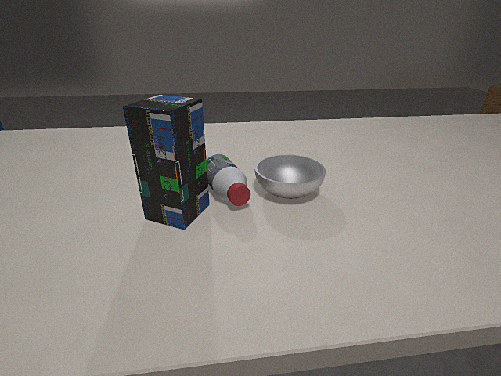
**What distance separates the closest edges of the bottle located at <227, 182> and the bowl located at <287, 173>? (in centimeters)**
1.5 centimeters

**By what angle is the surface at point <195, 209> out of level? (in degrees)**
90 deg

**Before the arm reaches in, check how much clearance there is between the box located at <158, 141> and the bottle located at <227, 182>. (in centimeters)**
0.9 centimeters

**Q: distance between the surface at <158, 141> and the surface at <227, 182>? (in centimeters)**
11.5 centimeters

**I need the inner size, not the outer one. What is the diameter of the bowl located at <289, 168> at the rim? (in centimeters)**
9.8 centimeters

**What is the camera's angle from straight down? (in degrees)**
61 deg

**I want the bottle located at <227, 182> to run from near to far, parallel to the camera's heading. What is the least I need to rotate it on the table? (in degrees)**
25 deg

